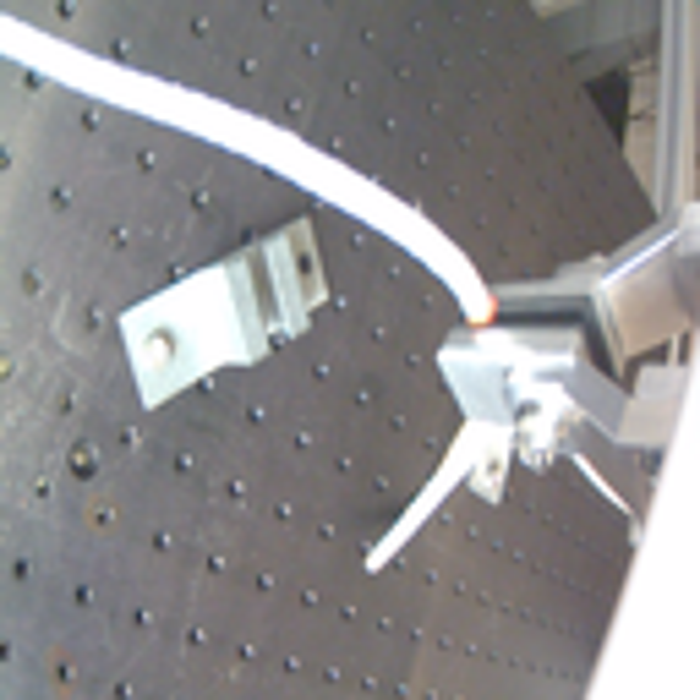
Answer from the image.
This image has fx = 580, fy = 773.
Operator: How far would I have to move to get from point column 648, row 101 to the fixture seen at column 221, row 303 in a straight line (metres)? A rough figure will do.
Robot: Straight line: 0.93 metres.
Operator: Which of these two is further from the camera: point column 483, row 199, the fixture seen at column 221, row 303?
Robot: Point column 483, row 199 is further.
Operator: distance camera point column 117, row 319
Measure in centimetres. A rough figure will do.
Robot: That's 21 centimetres.
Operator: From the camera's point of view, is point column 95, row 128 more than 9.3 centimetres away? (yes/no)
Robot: Yes
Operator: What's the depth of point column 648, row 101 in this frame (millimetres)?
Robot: The camera is 884 millimetres from point column 648, row 101.
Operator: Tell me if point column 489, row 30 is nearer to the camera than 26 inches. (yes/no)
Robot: Yes
